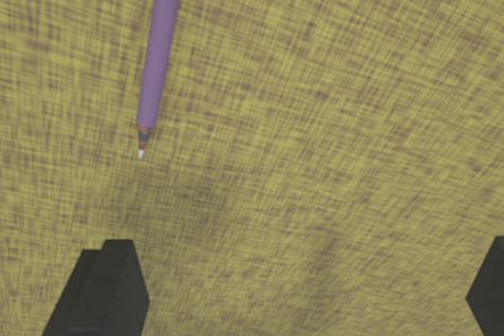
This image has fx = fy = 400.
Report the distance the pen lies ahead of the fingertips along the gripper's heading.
about 0.080 m
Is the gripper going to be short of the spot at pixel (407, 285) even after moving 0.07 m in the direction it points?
yep
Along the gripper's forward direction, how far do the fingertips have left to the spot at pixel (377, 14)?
about 0.097 m
